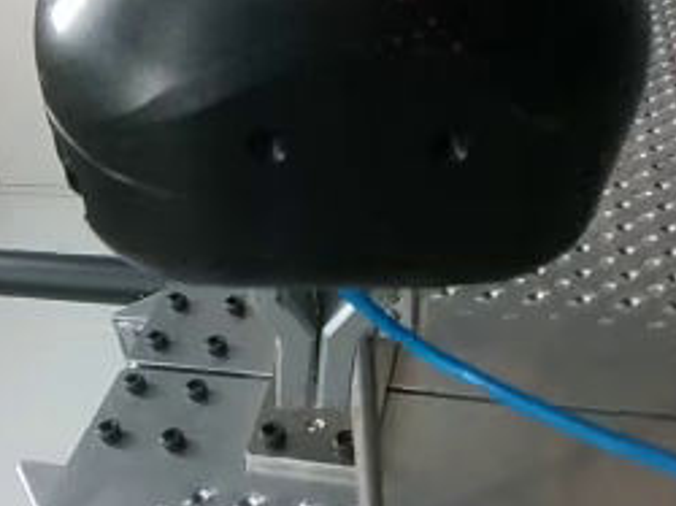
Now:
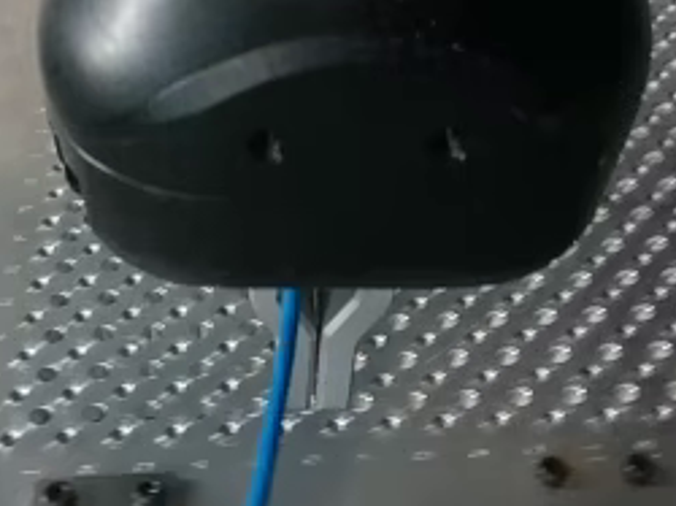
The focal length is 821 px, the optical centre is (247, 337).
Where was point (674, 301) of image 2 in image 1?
out of view
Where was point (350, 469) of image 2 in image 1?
[542, 323]
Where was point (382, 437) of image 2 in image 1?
[574, 306]
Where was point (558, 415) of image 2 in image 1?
out of view
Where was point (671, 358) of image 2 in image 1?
out of view
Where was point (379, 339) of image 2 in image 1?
[588, 248]
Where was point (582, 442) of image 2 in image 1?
out of view
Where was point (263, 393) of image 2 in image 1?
hidden
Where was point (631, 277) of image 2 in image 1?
out of view
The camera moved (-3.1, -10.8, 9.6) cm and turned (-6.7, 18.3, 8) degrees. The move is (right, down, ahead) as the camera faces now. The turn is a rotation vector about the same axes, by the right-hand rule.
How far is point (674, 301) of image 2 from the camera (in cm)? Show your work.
Match in image 1: out of view, so can't triangulate
Depth by eye ≈ 34.3 cm
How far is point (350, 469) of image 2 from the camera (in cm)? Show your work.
Match in image 1: (542, 323)
Lens distortion: small
With the camera's turn undone = (542, 323) rotated by (6.7, -18.3, -8) degrees = (259, 208)
Shift in y = 208 - 469 = -261 px
Pixels from centre = 208 - 337 = -129 px
Depth = (focal length × move down - pixels from centre × move ahead) / shift = (821 × (-10.8) - (-129) × 9.6) / (-261) = (-8866.8 - (-1238.4)) / (-261) = -7628.4 / (-261) = 29.2 cm
